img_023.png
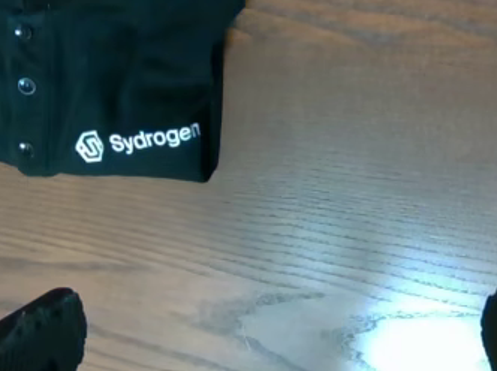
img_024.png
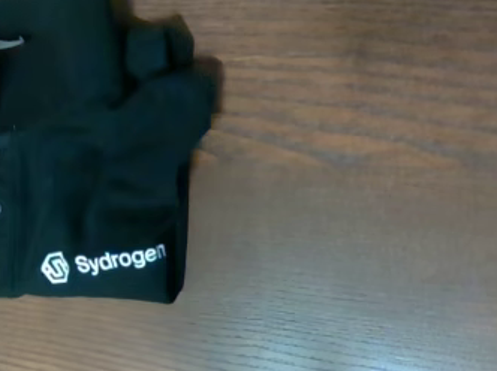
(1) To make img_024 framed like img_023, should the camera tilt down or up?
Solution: down
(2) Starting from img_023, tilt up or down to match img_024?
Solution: up
